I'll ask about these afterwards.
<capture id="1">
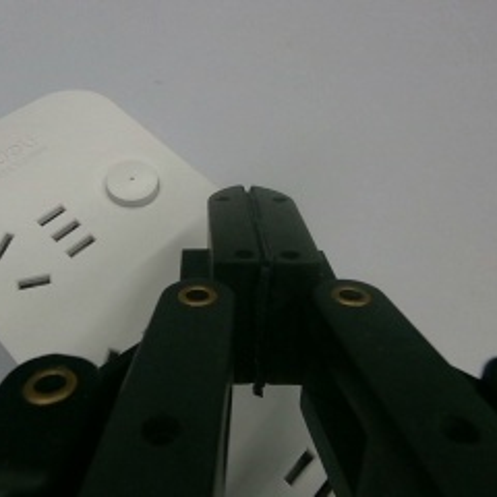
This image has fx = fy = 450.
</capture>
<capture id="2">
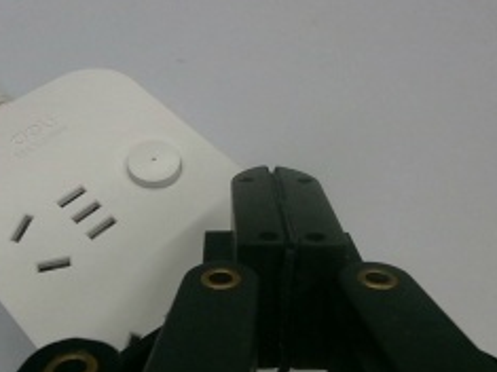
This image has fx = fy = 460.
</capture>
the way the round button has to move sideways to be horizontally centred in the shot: right.
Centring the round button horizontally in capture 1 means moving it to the right.
